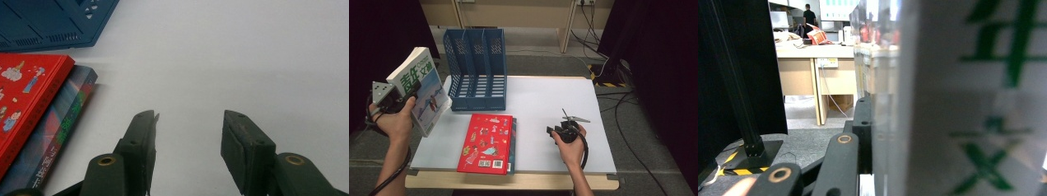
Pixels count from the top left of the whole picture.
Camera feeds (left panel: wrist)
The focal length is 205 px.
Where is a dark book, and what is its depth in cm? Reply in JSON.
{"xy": [60, 136], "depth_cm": 19.7}
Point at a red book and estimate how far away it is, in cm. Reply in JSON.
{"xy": [9, 102], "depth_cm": 20.6}
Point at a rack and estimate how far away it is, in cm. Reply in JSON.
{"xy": [38, 22], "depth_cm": 27.6}
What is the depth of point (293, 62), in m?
0.18
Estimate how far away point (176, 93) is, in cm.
20.2
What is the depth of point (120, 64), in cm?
25.1
